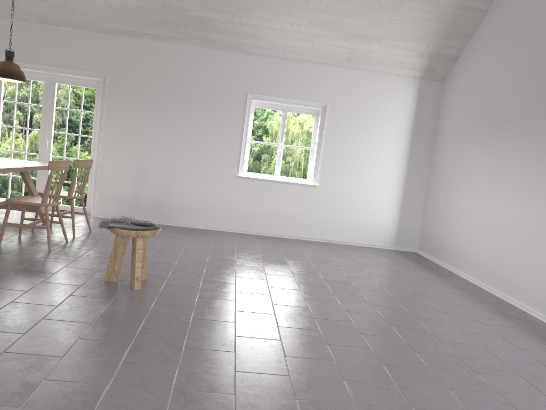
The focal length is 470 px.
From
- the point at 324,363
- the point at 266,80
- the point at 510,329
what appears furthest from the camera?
the point at 266,80

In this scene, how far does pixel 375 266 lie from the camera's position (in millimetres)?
5905

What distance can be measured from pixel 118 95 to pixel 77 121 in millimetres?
774

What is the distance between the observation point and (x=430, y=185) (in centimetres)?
724

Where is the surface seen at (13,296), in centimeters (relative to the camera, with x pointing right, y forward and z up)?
(-182, 331, -64)

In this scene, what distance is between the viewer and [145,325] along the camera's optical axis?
3.07m

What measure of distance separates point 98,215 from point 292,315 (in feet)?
14.4

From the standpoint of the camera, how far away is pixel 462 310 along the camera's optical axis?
4.38 metres

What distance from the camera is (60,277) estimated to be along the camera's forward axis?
3875 millimetres

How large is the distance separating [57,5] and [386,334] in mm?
5955

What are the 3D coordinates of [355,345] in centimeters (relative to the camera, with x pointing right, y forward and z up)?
(56, 319, -94)

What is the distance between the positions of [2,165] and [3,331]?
2964mm

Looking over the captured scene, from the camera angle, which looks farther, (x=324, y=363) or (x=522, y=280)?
(x=522, y=280)

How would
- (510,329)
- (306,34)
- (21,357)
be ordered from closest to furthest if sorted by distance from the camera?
(21,357), (510,329), (306,34)

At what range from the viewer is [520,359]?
3.31 m

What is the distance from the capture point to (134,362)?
254 cm

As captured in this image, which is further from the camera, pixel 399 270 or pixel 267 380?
pixel 399 270

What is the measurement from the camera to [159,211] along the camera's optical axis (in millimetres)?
7062

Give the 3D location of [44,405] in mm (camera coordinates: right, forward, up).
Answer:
(-985, 2039, -864)

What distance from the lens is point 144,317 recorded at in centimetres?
321

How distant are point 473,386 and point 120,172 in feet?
18.4

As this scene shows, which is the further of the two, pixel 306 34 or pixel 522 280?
pixel 306 34

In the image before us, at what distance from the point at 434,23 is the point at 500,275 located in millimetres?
3381
